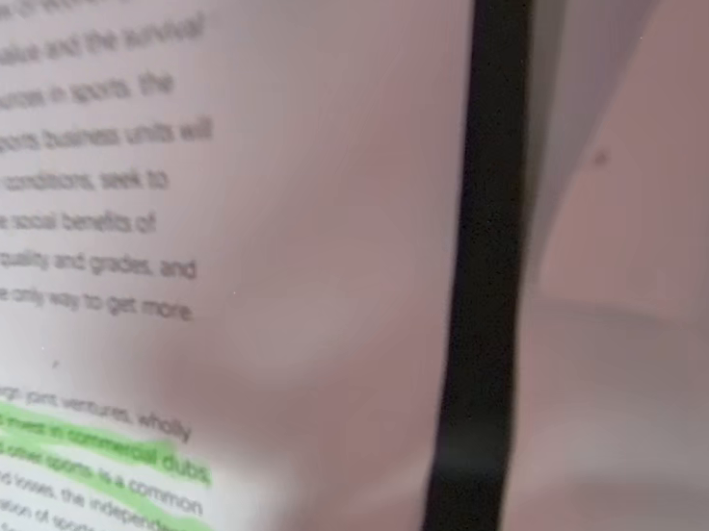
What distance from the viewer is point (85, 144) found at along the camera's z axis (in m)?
0.093

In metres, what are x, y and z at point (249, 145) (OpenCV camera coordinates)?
(-0.014, -0.016, 0.091)

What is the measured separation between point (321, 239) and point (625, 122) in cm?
3.5

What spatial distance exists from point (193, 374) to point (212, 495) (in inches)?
0.87

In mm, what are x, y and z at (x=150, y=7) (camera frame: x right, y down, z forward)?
(-27, -33, 86)

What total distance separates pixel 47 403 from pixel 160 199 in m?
0.045

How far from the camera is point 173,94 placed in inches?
3.52

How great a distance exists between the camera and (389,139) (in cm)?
9.0

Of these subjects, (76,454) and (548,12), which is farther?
(76,454)

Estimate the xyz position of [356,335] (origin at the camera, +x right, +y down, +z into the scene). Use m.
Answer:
(0.000, 0.009, 0.099)

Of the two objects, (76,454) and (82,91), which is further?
(76,454)

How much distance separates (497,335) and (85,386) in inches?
2.55

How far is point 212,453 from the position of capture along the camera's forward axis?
10.8 centimetres

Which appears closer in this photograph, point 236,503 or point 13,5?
point 13,5

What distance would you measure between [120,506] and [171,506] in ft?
0.036

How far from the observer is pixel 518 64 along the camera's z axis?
0.286 ft

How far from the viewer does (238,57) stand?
0.087 m

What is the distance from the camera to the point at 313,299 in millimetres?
98

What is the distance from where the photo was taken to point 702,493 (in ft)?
0.334

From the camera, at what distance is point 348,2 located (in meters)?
0.085

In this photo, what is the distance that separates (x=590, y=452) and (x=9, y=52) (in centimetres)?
9.6
